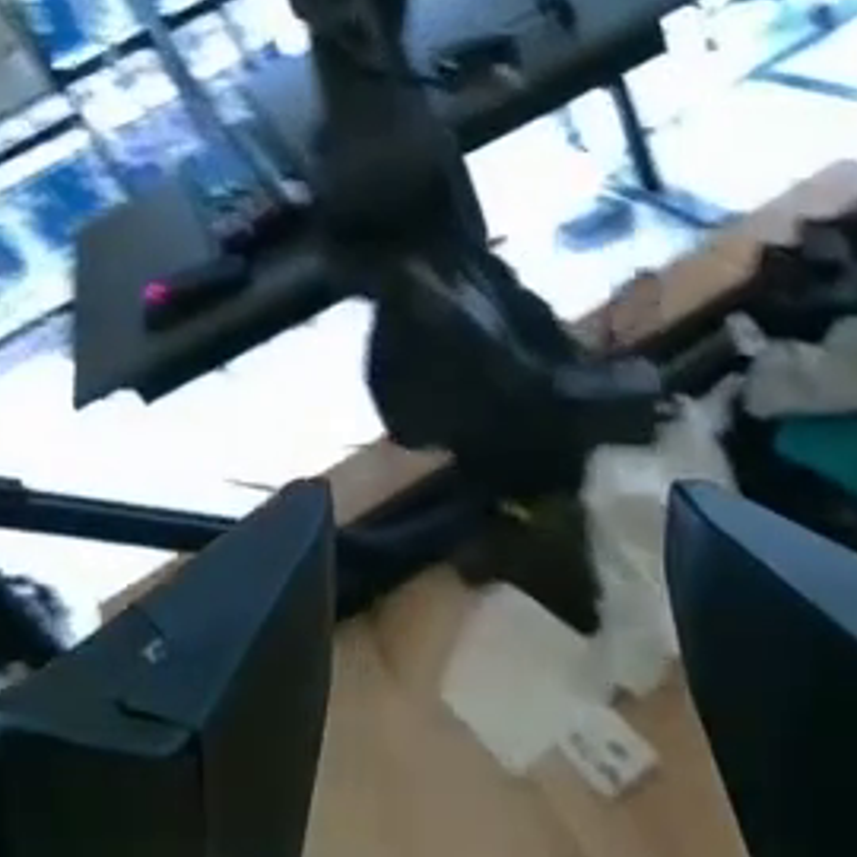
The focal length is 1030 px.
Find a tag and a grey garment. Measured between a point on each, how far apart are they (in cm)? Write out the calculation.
Tag: at (607, 750), depth ≈ 53.5 cm
Grey garment: at (833, 376), depth ≈ 58.0 cm
Difference in the image plane ≈ 23.6 cm
Depth difference = 58.0 − 53.5 = 4.5 cm
Distance = √(difference in the image plane² + depth difference²) = √(23.6² + 4.5²) = 24.0 cm
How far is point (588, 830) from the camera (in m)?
0.504
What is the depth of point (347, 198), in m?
0.487
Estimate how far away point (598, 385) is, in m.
0.517
